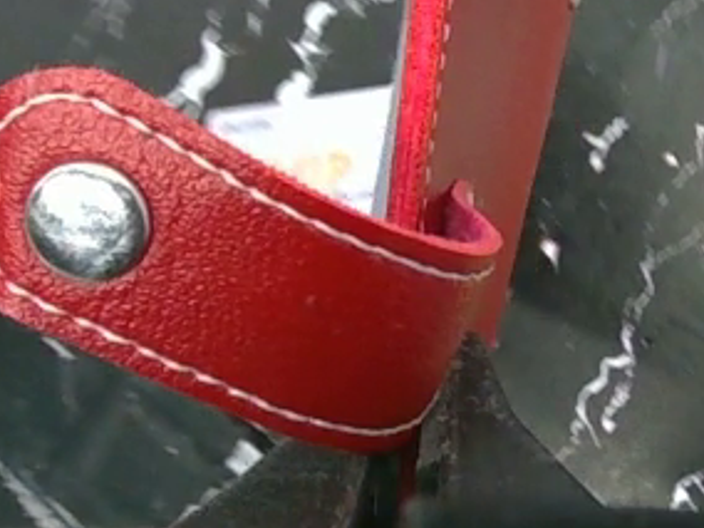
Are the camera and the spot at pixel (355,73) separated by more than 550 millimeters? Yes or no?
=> no
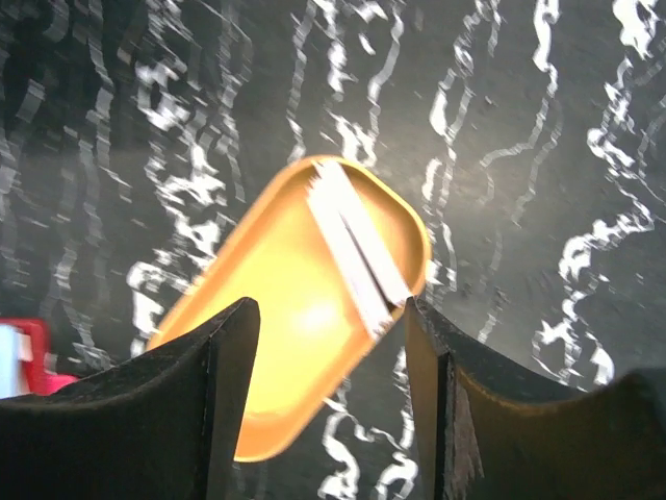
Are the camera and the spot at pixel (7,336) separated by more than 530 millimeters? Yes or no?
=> no
